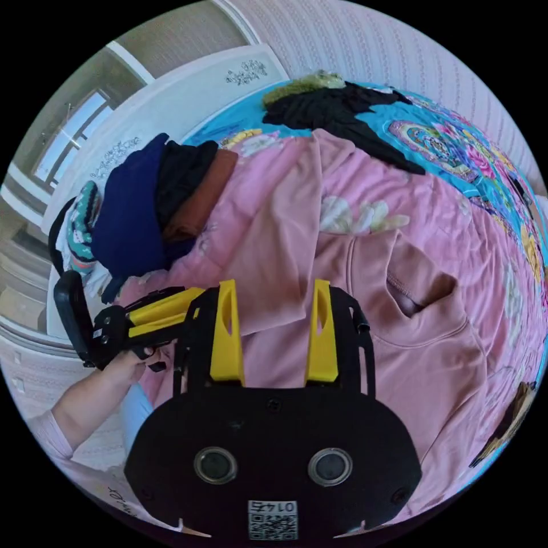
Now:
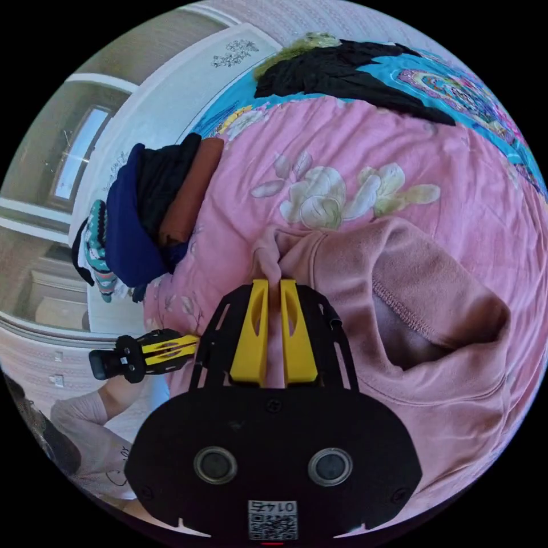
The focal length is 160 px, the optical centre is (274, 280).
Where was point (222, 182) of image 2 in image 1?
[244, 191]
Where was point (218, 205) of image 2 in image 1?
[241, 210]
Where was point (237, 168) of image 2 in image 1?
[258, 182]
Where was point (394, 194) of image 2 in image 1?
[382, 220]
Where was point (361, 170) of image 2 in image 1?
[361, 203]
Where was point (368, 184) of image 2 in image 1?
[366, 212]
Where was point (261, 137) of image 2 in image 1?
[279, 162]
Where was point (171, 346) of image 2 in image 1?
moved
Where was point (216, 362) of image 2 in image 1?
on the gripper
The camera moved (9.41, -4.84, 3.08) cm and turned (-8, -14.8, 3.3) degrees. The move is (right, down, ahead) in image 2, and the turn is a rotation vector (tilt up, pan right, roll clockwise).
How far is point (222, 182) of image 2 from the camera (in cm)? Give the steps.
Same point in image 1: (244, 191)
Lens distortion: too large to triangulate
Estimated depth ≈ 25.1 cm
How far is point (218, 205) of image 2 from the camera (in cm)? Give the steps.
Same point in image 1: (241, 210)
Lens distortion: too large to triangulate
Estimated depth ≈ 24.6 cm
